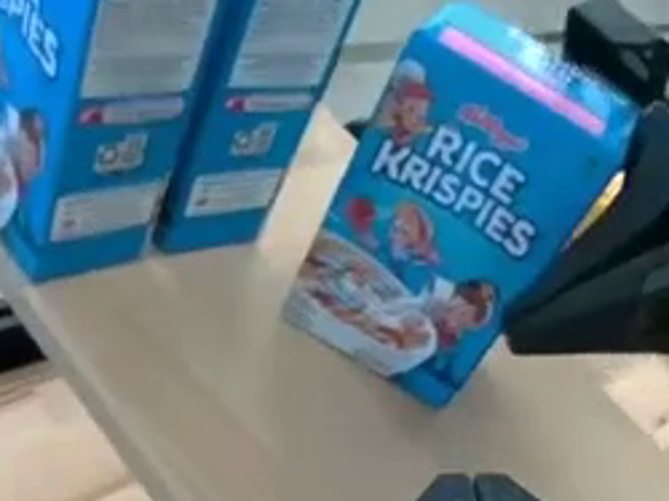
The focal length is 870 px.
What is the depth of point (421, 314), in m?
0.305
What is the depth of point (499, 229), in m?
0.275
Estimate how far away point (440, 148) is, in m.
0.273
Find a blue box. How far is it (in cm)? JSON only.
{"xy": [493, 143], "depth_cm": 26.4}
